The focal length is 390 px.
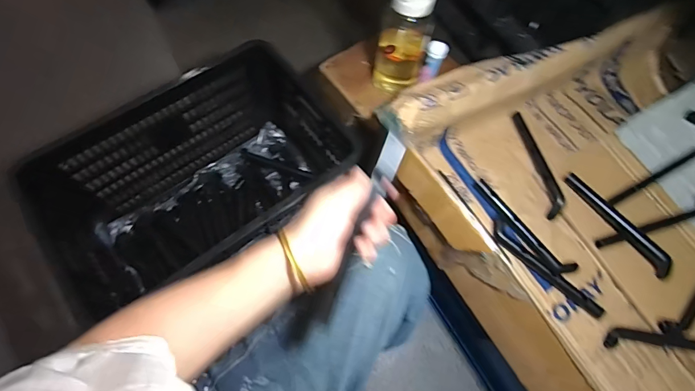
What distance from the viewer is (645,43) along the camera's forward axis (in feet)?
2.826

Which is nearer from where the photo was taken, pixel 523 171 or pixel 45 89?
pixel 523 171

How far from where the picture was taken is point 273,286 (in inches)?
14.94

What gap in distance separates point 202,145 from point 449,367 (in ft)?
2.534

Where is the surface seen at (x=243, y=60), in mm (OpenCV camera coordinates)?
(-218, -283, 811)

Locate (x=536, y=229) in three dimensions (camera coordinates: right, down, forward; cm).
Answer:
(37.3, 6.8, 76.1)

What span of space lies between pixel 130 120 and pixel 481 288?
71.8 cm

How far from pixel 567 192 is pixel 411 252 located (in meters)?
0.431

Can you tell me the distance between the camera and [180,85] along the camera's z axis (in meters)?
0.772

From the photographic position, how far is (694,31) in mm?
847

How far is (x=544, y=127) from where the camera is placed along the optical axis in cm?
83.3

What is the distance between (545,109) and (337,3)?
28.35 inches

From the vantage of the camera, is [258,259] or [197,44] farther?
[197,44]

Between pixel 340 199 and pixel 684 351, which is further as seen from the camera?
pixel 684 351

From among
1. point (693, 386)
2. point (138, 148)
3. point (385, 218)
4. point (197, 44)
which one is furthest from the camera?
point (197, 44)

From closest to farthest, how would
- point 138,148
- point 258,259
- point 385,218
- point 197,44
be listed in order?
point 258,259, point 385,218, point 138,148, point 197,44

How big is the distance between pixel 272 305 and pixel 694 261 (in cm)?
76.1

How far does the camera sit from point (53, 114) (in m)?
1.642

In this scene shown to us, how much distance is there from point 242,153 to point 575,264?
791 millimetres

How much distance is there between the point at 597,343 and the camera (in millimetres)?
662

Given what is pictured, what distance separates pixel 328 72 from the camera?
854mm

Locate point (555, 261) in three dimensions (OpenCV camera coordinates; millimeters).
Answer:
(377, 120, 702)

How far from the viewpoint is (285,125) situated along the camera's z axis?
107.0cm
